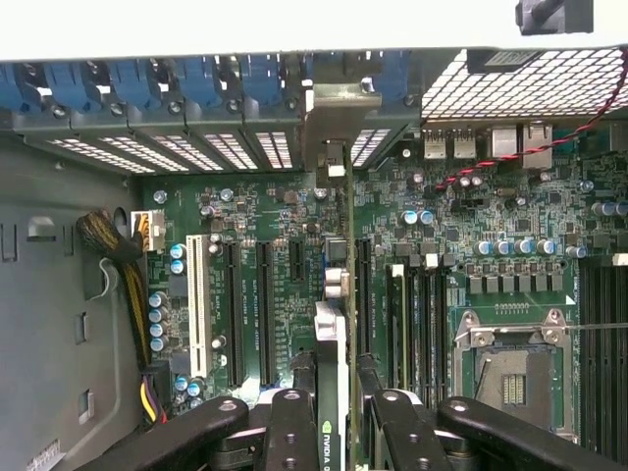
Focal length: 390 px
### Guess how far the processor socket @ [515, 368] is from the lens.
Roughly 24.6 centimeters.

### How far into the scene is the surface at [475, 52], counting from the camera?
Somewhere near 11.2 centimeters.

### Which has more distance from the camera: the surface at [208, 76] or the surface at [557, 285]?
The surface at [557, 285] sits farther back.

### Can you tell how far the surface at [382, 214] is from the camera?
Roughly 24.6 centimeters from the viewpoint.

### Please determine how far apart the surface at [557, 285] and the processor socket @ [515, 368] are.
They're about 5.9 centimeters apart.

### Tell me how far into the scene the surface at [138, 115] sits, measured from the camera.
About 13.5 centimeters from the camera.

### Depth to the surface at [493, 171], please.
Maybe 24.5 centimeters.

